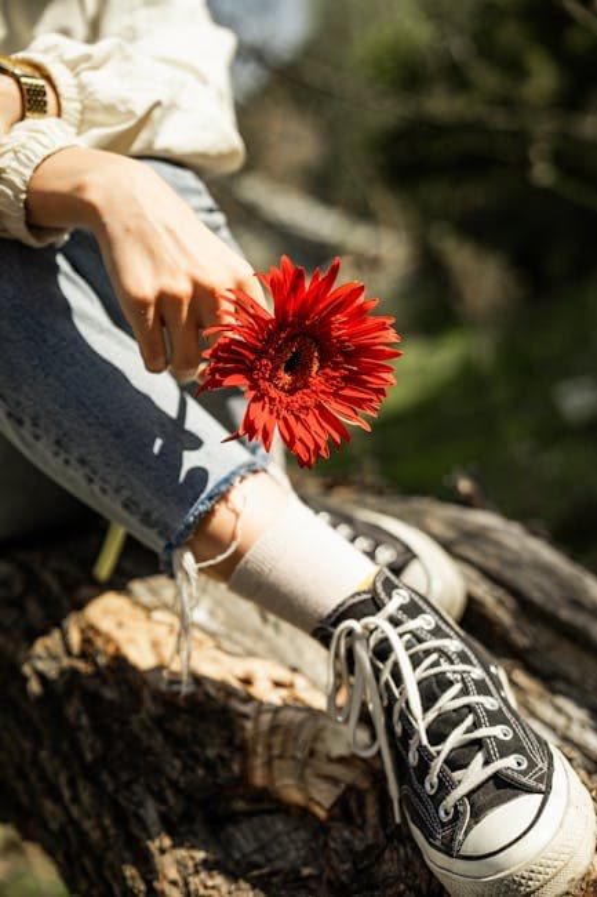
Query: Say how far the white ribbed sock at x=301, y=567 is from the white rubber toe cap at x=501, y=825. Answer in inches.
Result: approx. 8.3 inches
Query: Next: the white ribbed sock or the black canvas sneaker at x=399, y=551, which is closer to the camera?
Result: the white ribbed sock
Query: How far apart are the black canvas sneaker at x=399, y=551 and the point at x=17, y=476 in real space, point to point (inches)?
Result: approx. 12.4 inches
